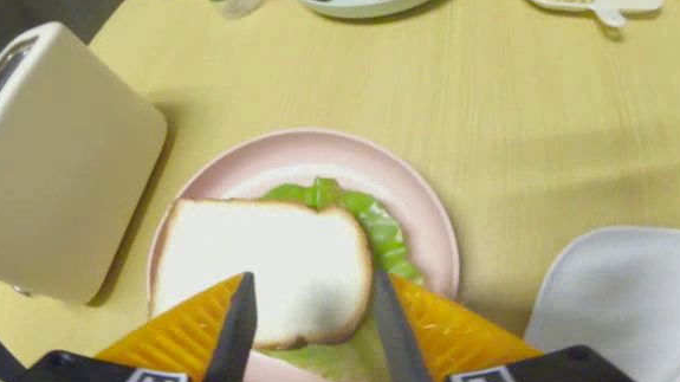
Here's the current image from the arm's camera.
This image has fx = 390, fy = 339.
**Question:** Say the depth of pixel 373,153. Report lengths in cm. A rough figure will do.
**Answer:** About 26 centimeters from the camera.

**Question:** For this image, determine the depth of pixel 440,127. Report lengths in cm. A rough figure will do.
**Answer:** That's 27 centimeters.

**Question:** From where this photo was taken, how far away is pixel 142,353 (cm)? A rough figure will do.
**Answer:** About 9 centimeters.

**Question:** how far away is pixel 575,267 from the camera in this shot
Report lengths in cm. A rough figure will do.
**Answer:** I'd estimate 20 centimeters.

**Question:** Is pixel 182,0 located more distant from the camera compared to pixel 399,257? (Y/N)
**Answer:** Y

**Question:** Looking at this photo, what's the depth of pixel 608,83 (cm)? A rough figure will do.
**Answer:** Somewhere near 24 centimeters.

